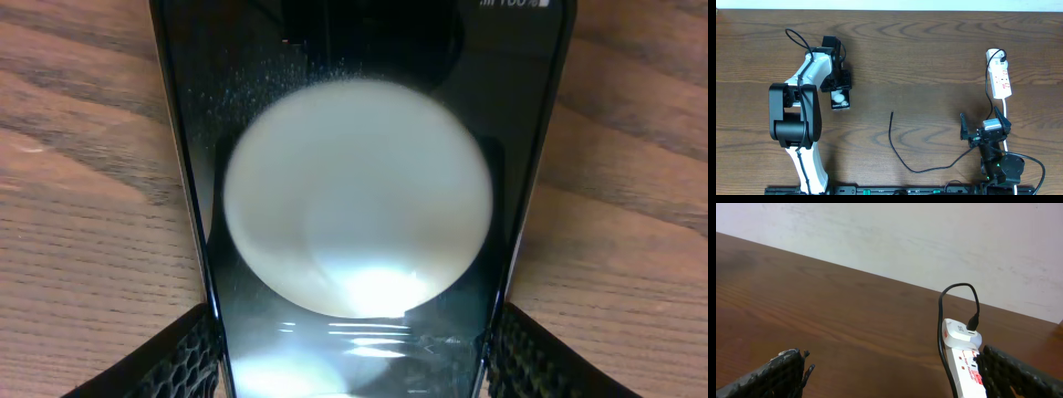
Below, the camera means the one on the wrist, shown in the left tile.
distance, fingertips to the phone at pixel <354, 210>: 3.8 cm
